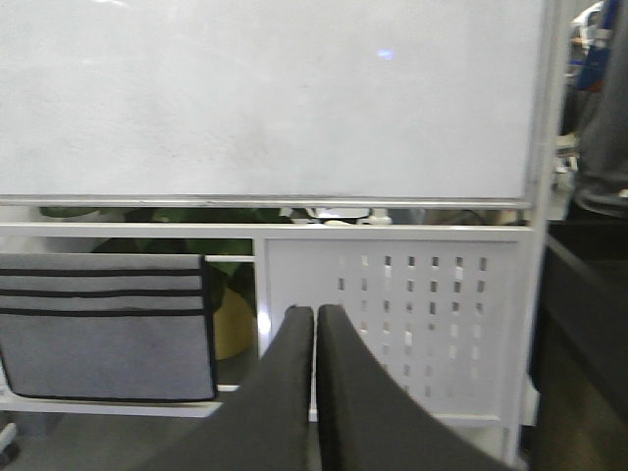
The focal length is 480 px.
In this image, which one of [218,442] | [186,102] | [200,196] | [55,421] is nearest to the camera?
[218,442]

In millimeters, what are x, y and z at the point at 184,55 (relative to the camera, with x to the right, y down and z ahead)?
(-185, -242, 710)

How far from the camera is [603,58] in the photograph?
0.88 metres

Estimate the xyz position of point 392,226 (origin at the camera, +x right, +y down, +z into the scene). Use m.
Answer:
(0.129, 0.008, 0.784)

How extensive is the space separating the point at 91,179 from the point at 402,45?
0.52 metres

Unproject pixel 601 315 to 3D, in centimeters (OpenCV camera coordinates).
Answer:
(36.8, 12.0, 62.2)

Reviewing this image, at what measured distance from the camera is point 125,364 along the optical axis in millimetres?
881

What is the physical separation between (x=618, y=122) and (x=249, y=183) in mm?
655

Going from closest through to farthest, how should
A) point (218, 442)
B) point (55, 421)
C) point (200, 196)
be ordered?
1. point (218, 442)
2. point (200, 196)
3. point (55, 421)

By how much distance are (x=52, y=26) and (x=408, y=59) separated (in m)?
0.52

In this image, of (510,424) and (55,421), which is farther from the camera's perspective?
(55,421)

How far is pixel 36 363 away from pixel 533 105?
95.0cm

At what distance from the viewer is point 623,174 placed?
0.86 m

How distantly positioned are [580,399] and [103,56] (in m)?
0.88

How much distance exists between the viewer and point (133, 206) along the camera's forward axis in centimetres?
78.5

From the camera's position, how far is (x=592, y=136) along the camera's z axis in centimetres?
92.7

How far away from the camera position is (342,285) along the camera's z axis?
82.3 cm

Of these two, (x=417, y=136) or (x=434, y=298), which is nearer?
(x=417, y=136)

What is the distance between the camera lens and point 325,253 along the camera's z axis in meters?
0.81

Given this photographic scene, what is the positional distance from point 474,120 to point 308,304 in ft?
1.32

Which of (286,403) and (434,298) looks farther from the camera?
(434,298)

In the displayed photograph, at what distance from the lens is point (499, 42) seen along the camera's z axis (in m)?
0.69

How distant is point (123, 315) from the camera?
0.85m
